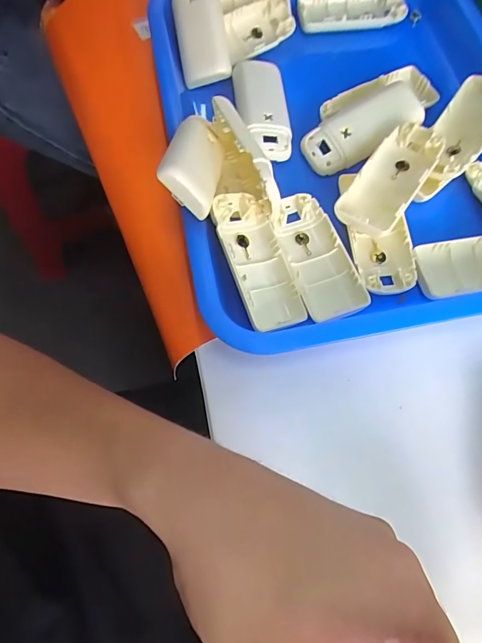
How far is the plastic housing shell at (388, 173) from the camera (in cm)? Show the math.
Edge pixels: (431, 128), (353, 230)
Real span ≈ 10.0 cm
Span in the image = √((431 − 353)² + (230 − 128)²) = 128 px
Focal length ≈ 430 px
Depth = focal length × real span ÷ span in the image = 430 × 10.0 ÷ 128 = 33.6 cm
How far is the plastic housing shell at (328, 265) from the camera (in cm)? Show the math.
Edge pixels: (285, 197), (344, 316)
Real span ≈ 10.2 cm
Span in the image = √((344 − 285)² + (316 − 197)²) = 133 px
Depth = focal length × real span ÷ span in the image = 430 × 10.2 ÷ 133 = 33.0 cm
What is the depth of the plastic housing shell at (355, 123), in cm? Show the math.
Edge pixels: (307, 162), (417, 97)
Real span ≈ 10.8 cm
Span in the image = √((417 − 307)² + (162 − 97)²) = 128 px
Depth = focal length × real span ÷ span in the image = 430 × 10.8 ÷ 128 = 36.3 cm
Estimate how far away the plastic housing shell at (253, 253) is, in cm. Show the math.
Edge pixels: (231, 193), (281, 328)
Real span ≈ 10.4 cm
Span in the image = √((281 − 231)² + (328 − 193)²) = 144 px
Depth = focal length × real span ÷ span in the image = 430 × 10.4 ÷ 144 = 31.1 cm
